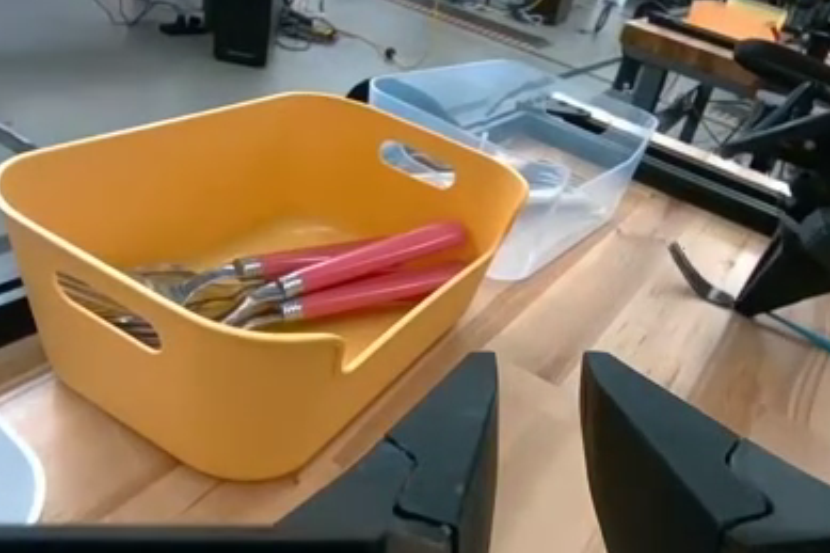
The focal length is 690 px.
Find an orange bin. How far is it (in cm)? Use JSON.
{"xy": [203, 206], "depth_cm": 33.4}
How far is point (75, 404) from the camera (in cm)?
25.7
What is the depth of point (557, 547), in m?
0.257
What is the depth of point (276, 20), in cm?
334.4
